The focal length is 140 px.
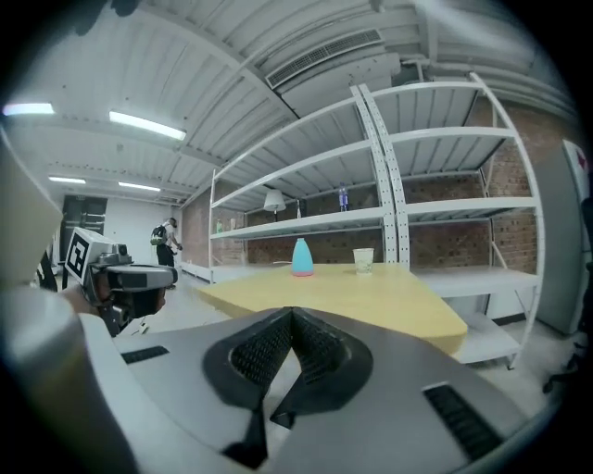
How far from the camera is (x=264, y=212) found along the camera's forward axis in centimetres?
204.3

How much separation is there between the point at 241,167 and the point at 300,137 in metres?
0.811

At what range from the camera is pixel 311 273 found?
520mm

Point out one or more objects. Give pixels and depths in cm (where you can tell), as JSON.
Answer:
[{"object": "container", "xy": [303, 257], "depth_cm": 51.0}, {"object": "cup", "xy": [362, 259], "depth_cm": 44.0}, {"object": "person", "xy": [167, 243]}]

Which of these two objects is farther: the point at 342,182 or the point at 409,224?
the point at 409,224

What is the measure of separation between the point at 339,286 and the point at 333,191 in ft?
4.066

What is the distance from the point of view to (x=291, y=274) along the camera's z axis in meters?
0.570

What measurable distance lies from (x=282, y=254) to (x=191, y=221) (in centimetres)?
388.7

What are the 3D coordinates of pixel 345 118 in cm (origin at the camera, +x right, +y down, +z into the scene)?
(41.6, -97.0, 89.5)

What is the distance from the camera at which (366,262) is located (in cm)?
43.6

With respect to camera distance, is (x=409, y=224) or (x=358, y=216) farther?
(x=409, y=224)

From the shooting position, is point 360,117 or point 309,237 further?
point 309,237

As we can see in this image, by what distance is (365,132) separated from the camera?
101.7 cm

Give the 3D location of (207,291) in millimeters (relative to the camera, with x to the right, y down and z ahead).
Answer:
(-253, 155, 356)

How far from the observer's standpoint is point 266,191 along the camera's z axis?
4.513 feet

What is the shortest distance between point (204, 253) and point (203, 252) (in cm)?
6.8

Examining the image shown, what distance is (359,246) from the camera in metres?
1.299

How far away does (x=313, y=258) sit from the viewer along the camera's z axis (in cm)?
157.5
